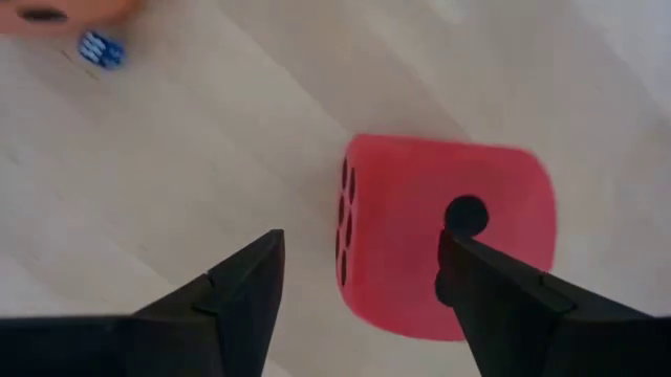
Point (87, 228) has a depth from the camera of 19.6 centimetres.
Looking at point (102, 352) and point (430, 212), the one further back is point (430, 212).
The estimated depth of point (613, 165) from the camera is 21.1 centimetres.
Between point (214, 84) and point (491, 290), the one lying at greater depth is point (214, 84).
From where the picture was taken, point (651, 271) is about 22.5 centimetres away.
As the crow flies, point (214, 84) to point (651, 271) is 30.3 centimetres.
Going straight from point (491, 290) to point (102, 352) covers 7.4 centimetres.
